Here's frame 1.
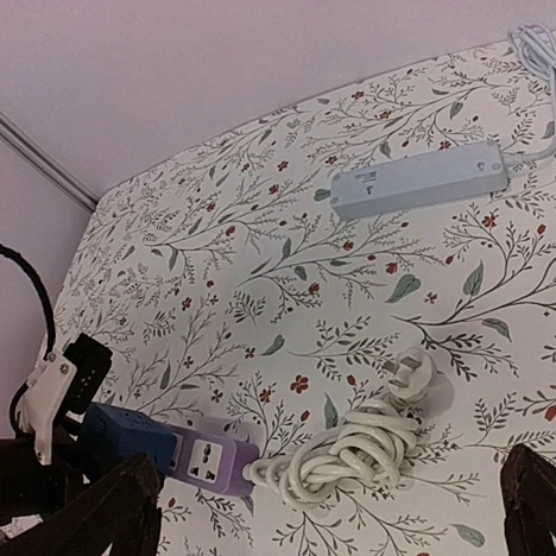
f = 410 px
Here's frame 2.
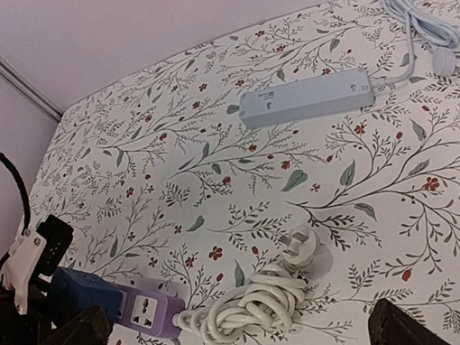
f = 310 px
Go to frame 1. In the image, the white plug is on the right.
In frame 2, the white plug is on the right.
